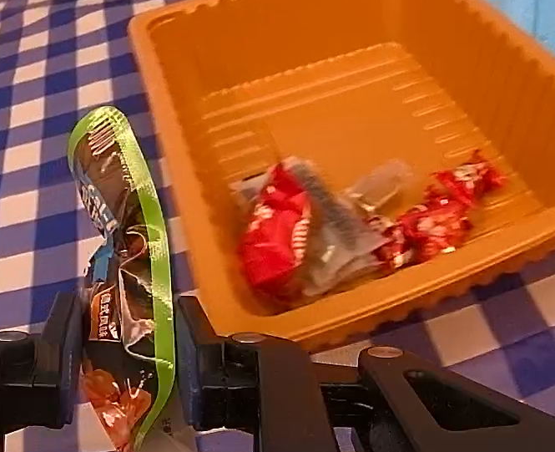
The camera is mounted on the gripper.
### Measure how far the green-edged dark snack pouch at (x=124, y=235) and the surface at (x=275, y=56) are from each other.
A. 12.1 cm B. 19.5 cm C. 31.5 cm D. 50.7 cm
C. 31.5 cm

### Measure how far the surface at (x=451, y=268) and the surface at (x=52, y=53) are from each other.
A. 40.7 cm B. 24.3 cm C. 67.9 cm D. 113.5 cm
A. 40.7 cm

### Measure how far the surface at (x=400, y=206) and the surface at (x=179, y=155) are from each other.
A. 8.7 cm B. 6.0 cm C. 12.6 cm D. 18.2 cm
C. 12.6 cm

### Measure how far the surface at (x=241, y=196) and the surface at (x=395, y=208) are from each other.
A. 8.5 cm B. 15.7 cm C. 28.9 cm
A. 8.5 cm

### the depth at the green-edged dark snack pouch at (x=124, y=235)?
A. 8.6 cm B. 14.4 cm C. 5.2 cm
B. 14.4 cm

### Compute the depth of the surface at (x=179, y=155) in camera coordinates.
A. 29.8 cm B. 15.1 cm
A. 29.8 cm

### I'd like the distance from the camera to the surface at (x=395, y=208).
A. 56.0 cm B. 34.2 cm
B. 34.2 cm

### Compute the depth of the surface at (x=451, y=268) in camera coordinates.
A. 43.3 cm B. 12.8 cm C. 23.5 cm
C. 23.5 cm

